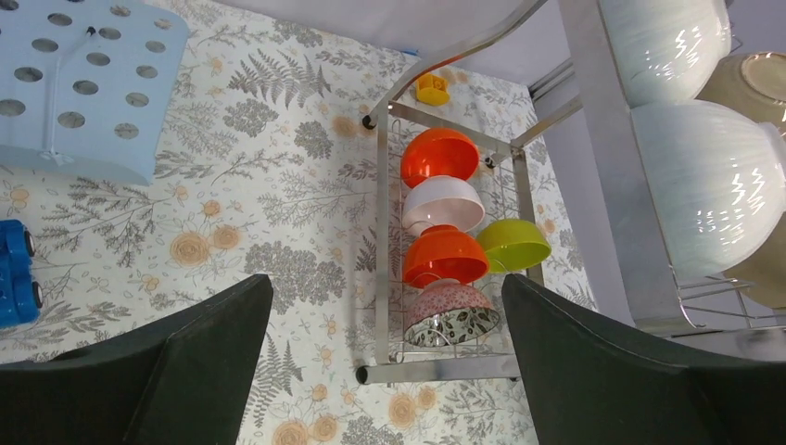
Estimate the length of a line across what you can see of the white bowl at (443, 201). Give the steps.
Real span: about 9.7 cm
Opposite edges: (403, 208), (479, 201)
Span in pixels = sqrt((479 - 403)^2 + (208 - 201)^2) = 76 px
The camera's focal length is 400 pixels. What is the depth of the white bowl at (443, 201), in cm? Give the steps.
Depth = focal length * real span / span in pixels = 400 * 9.7 / 76 = 51.1 cm
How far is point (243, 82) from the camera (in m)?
0.548
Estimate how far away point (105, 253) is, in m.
0.401
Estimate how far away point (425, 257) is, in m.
0.473
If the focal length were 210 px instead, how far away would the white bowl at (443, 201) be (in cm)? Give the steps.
Depth = focal length * real span / span in pixels = 210 * 9.7 / 76 = 26.8 cm
